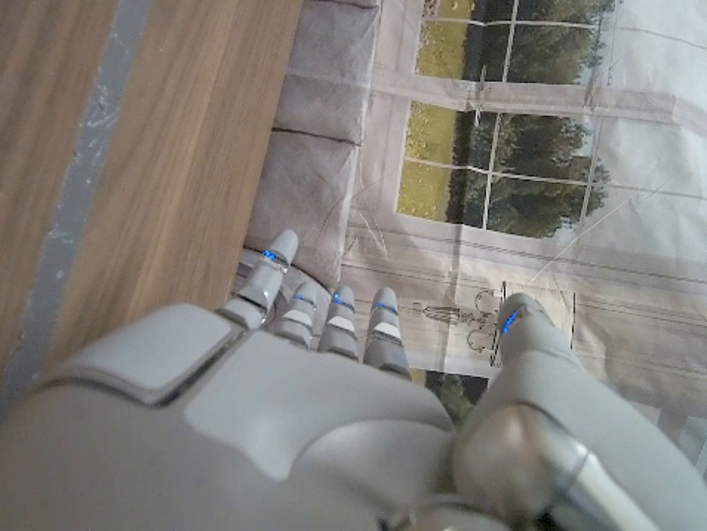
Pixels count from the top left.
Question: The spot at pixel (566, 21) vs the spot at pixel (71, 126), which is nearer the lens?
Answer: spot at pixel (71, 126)

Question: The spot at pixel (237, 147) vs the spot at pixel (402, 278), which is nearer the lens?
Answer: spot at pixel (237, 147)

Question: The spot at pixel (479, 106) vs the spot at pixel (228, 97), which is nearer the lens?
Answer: spot at pixel (228, 97)

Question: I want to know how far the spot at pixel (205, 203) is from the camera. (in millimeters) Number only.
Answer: 298

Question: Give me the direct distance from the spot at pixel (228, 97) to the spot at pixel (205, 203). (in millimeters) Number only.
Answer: 92

